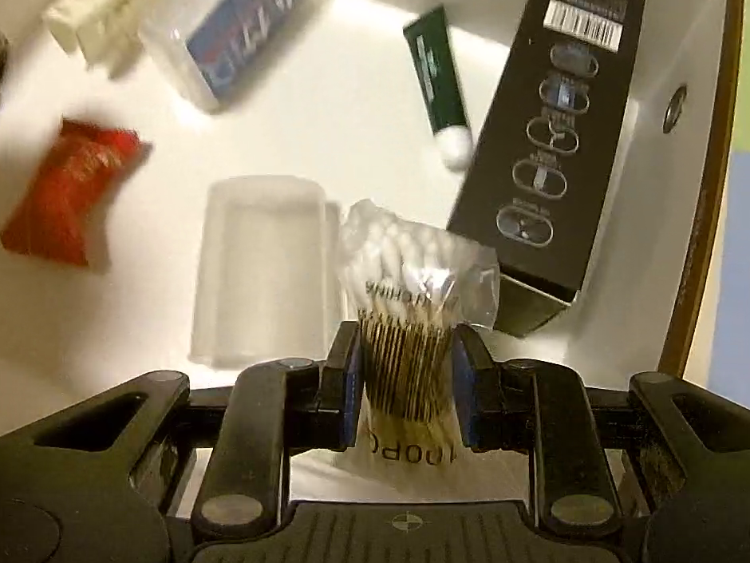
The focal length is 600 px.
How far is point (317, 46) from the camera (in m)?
0.292
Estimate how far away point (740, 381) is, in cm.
23.3
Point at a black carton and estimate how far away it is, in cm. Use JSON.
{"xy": [538, 177], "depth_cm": 18.0}
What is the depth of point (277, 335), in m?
0.225
